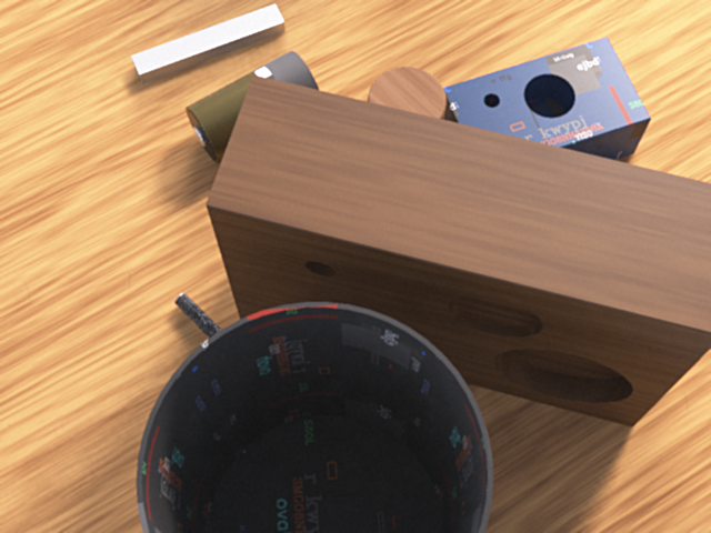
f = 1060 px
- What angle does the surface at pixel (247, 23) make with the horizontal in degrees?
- 0 deg.
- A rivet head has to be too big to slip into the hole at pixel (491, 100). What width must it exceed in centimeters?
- 0.7 cm.
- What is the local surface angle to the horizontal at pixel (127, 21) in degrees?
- 0 deg.
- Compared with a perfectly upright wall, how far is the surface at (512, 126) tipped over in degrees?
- 90 deg.
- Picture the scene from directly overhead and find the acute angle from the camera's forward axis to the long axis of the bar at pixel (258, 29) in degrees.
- 66 deg.
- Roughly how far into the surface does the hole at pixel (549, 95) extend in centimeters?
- 1.7 cm.
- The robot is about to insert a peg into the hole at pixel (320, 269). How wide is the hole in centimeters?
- 1.0 cm.
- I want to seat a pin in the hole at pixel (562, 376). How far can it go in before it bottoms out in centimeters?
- 0.9 cm.
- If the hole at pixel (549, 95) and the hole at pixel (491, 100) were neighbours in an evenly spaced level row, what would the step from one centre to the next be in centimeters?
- 2.3 cm.
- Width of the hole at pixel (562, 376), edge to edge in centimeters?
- 4.8 cm.
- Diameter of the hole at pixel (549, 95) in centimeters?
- 2.0 cm.
